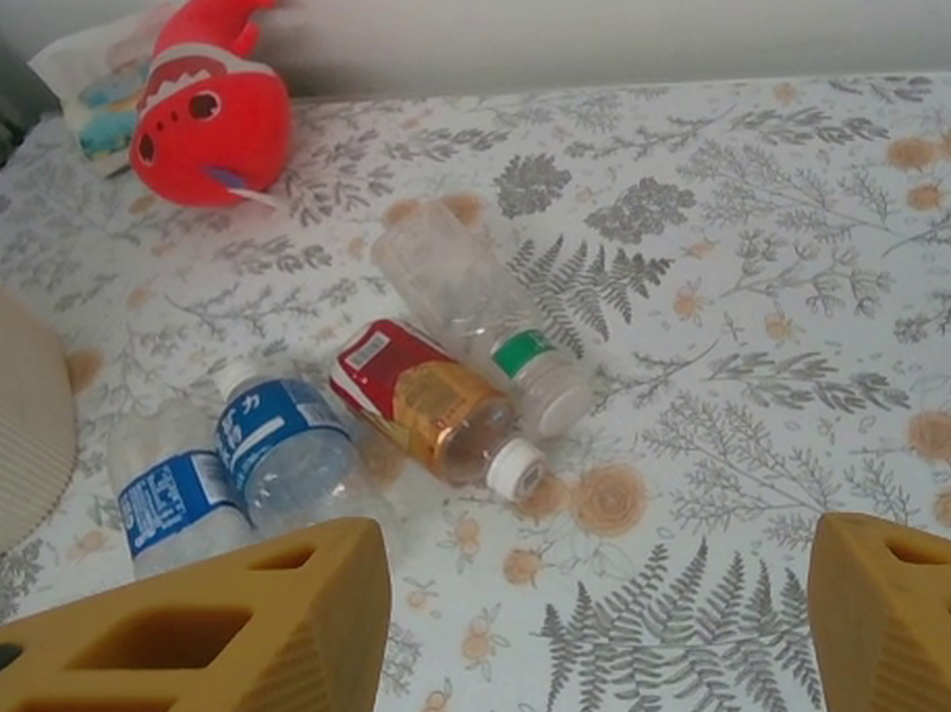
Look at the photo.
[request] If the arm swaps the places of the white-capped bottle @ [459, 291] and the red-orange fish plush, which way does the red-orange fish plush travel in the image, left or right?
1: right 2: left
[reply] 1
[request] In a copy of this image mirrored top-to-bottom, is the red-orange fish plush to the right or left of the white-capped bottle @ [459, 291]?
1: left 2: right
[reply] 1
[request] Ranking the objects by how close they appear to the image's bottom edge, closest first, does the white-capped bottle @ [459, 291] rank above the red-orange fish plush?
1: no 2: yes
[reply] 2
